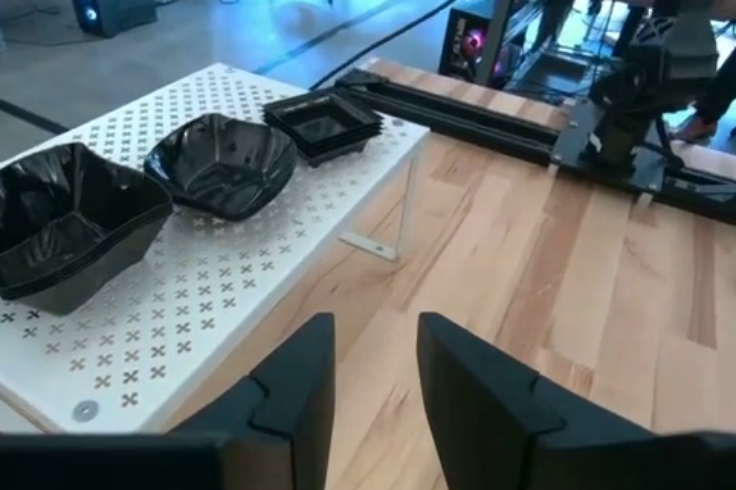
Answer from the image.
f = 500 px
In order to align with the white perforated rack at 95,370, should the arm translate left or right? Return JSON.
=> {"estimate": "left"}
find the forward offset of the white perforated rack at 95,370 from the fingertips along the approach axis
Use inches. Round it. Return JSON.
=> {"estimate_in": 3}
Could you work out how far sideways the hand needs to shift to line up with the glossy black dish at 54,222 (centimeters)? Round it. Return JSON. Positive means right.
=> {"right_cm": -16}
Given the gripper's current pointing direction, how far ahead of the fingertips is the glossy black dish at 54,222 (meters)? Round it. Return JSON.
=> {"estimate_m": 0.16}
